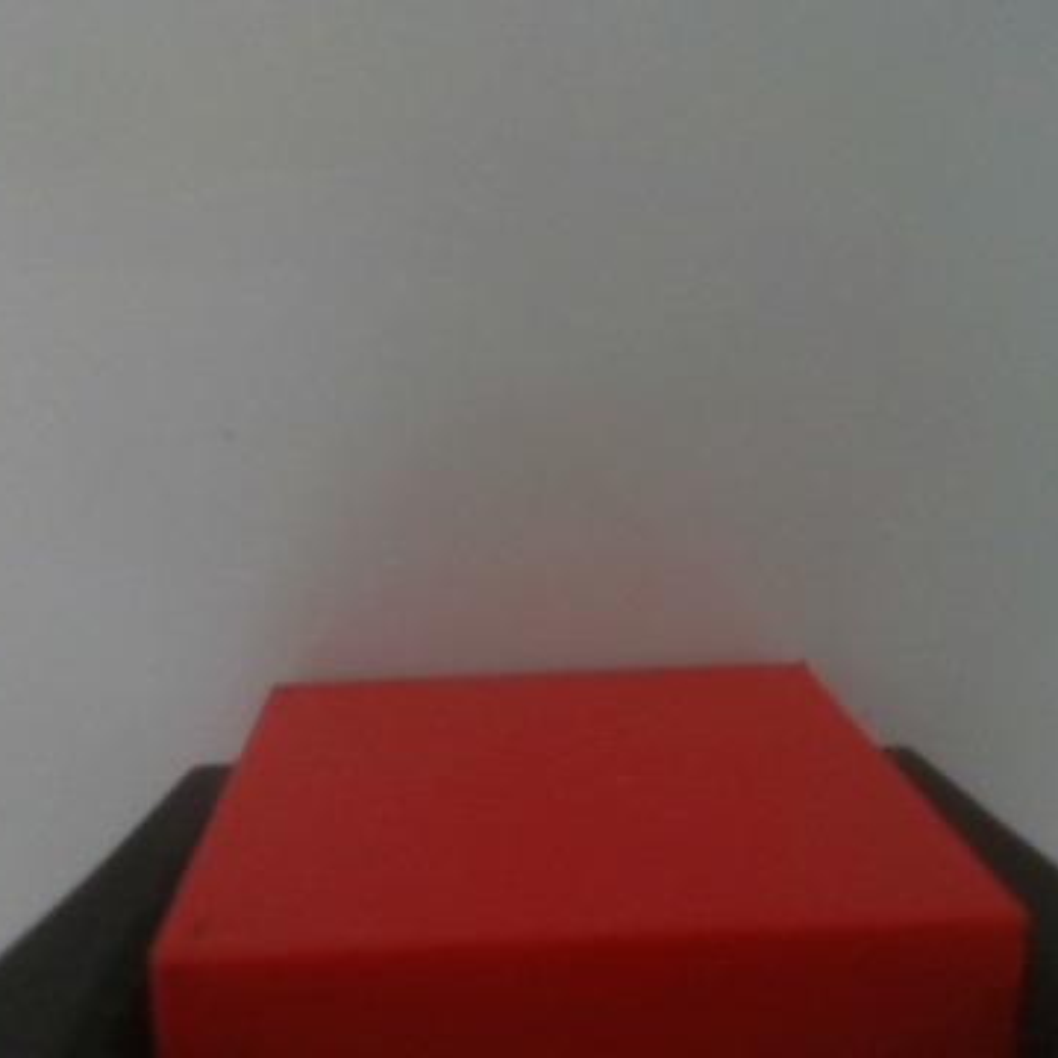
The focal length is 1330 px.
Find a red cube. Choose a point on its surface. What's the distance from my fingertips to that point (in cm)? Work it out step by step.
Where the fingertips would meet: at (566, 876), depth ≈ 11.9 cm
Red cube: at (577, 865), depth ≈ 9.6 cm
Forward = object depth - fingertip depth = 9.6 - 11.9 = -2.3 cm
Right of the fingertips ≈ 0.0 cm
Down from the fingertips ≈ -0.7 cm
Distance = √(forward² + right² + down²) = √((-2.3)² + 0.0² + (-0.7)²) = 2.4 cm
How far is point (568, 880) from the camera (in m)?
0.094
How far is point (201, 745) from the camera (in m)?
0.138
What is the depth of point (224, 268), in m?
0.131
